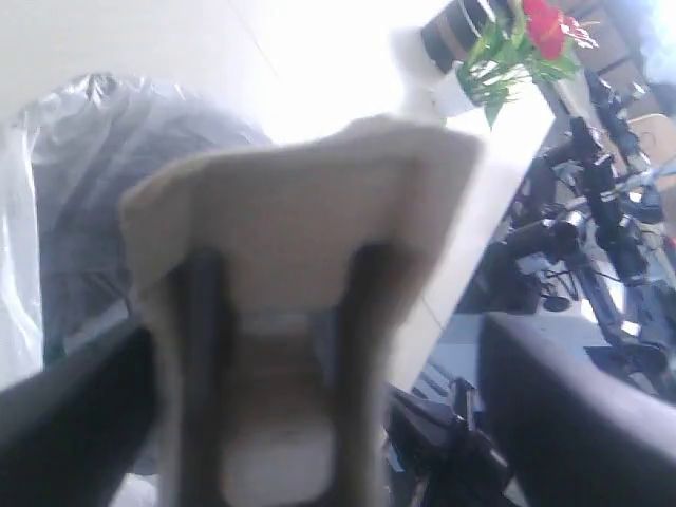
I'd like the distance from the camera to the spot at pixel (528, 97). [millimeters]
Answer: 1501 millimeters or so.
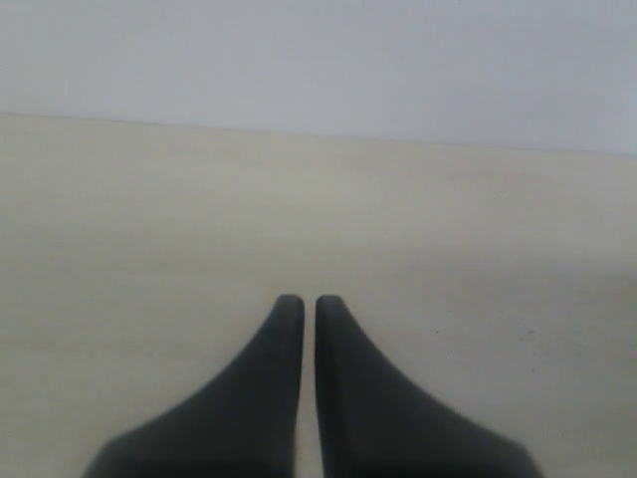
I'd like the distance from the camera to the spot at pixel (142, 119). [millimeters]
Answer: 665 millimeters or so.
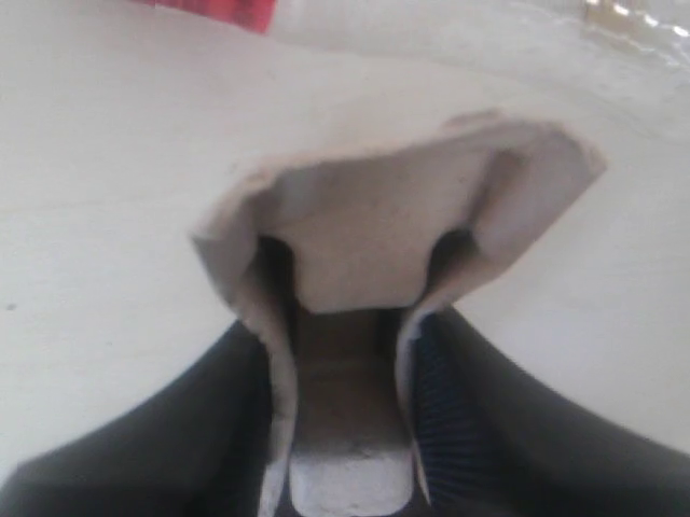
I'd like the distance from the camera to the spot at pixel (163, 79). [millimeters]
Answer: 128 millimeters or so.
